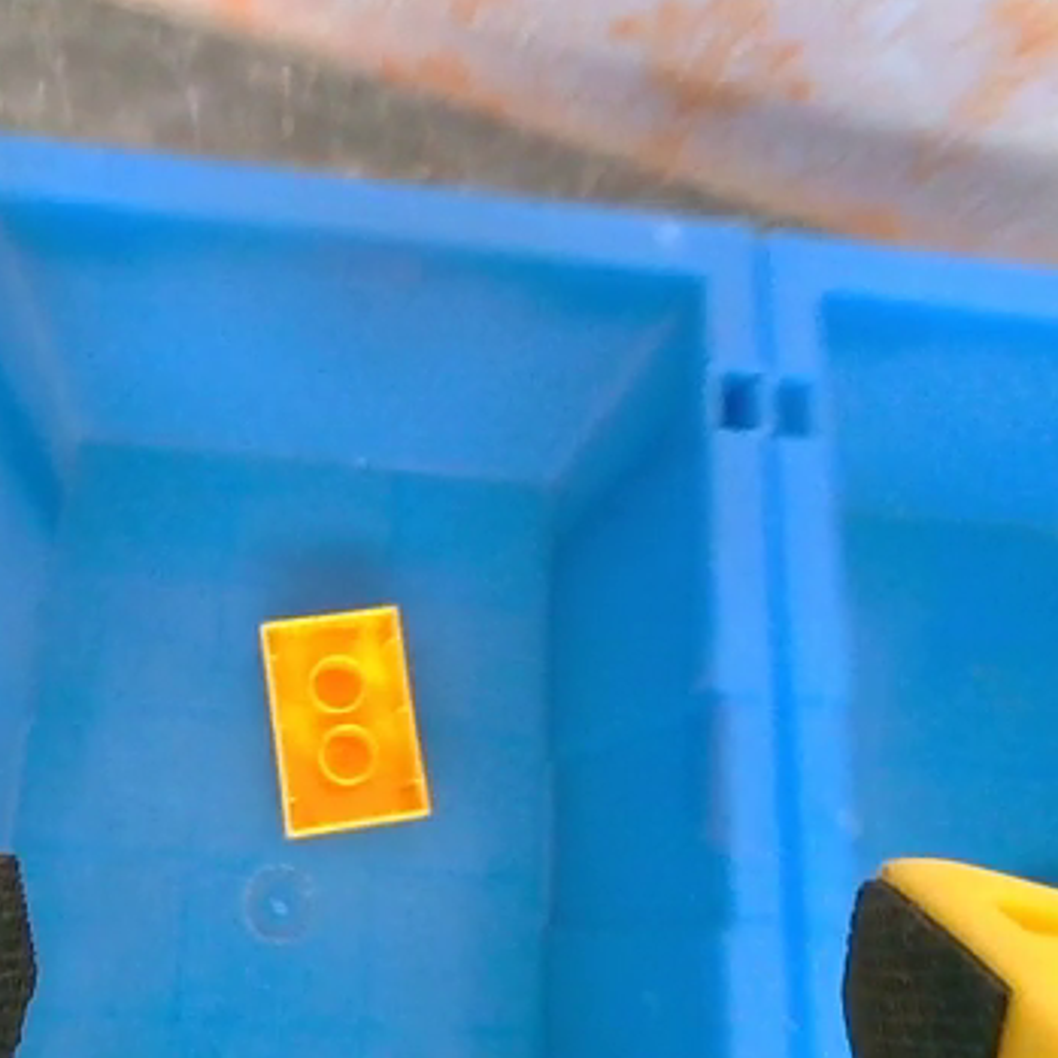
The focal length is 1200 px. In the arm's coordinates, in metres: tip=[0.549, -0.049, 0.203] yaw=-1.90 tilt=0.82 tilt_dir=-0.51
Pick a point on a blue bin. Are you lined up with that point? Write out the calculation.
Blue bin: at (744, 532)
Spot straight below the gripper: (297, 914)
Gap right in the image ≈ 0.069 m
Gap up in the image ≈ 0.061 m
Image right, in the arm's axes = (cos(yaw), sin(yaw)) = (cos(-1.90), sin(-1.90)) = (-0.323, -0.946)
Image up, in the arm's axes = (-sin(yaw), cos(yaw)) = (0.946, -0.323)
Move = gap right · image right + gap up · image up = 0.069 · (-0.323, -0.946) + 0.061 · (0.946, -0.323) = (0.035, -0.085) m
Goal = tip + move = (0.549, -0.049) + (0.035, -0.085) = (0.584, -0.134) m
Distance to move = √(0.035² + (-0.085)²) = 0.092 m
Lined up (within 0.02 m)? 0.092 ≥ 0.02, so no
